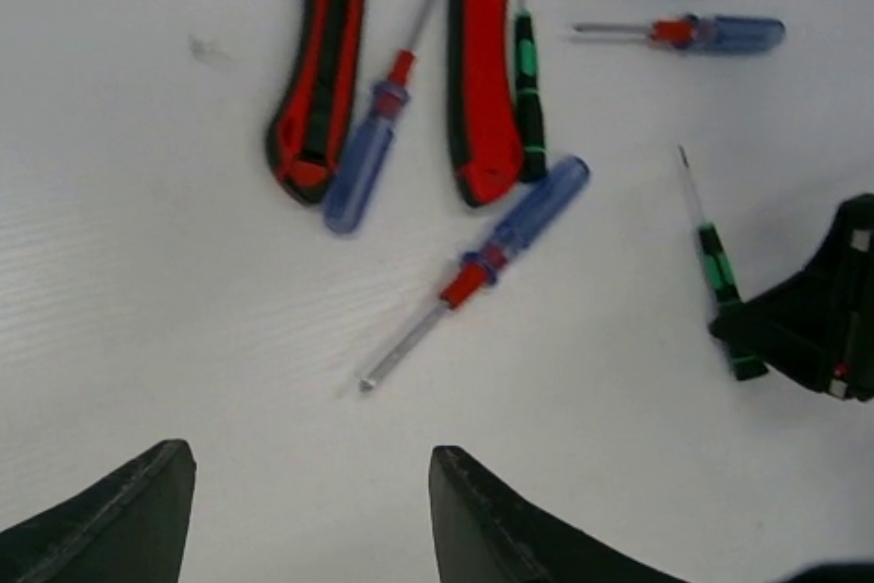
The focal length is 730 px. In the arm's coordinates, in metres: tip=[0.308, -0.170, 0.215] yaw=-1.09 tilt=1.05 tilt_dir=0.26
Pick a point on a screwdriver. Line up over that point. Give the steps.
Screwdriver: pixel (550, 197)
Spot straight below the gripper: (176, 461)
Offset right in the picture ≈ 0.190 m
Offset up in the picture ≈ 0.142 m
Picture right, in the arm's axes = (cos(yaw), sin(yaw)) = (cos(-1.09), sin(-1.09)) = (0.462, -0.887)
Picture up, in the arm's axes = (-sin(yaw), cos(yaw)) = (0.887, 0.462)
Move = offset right × picture right + offset up × picture up = 0.190 × (0.462, -0.887) + 0.142 × (0.887, 0.462) = (0.214, -0.103) m
Goal = tip + move = (0.308, -0.170) + (0.214, -0.103) = (0.522, -0.273) m
Length of the move = √(0.214² + (-0.103)²) = 0.237 m
Lined up before moving (within 0.02 m)? 0.237 ≥ 0.02, so no
